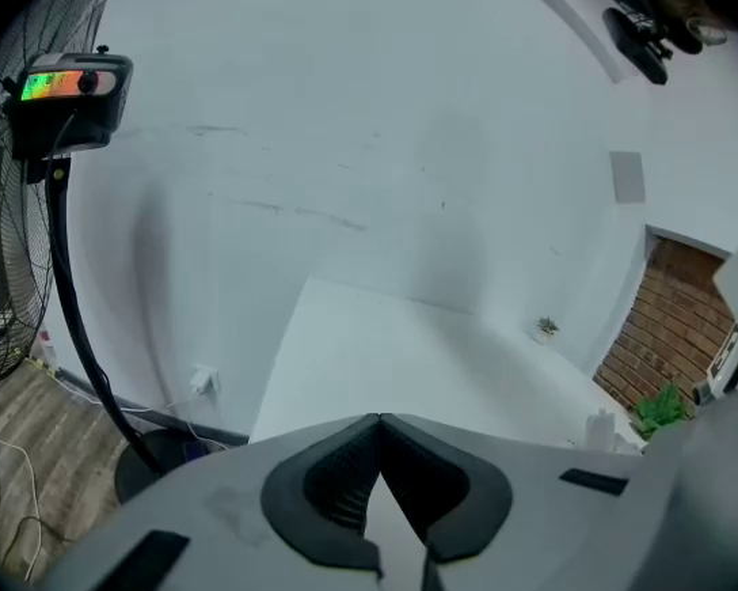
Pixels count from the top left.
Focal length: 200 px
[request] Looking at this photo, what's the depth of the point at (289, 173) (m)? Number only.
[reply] 0.372
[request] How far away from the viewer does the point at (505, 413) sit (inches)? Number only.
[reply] 7.6
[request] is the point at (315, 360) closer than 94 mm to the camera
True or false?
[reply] False.
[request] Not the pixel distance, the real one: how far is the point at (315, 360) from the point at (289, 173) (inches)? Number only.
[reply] 14.6
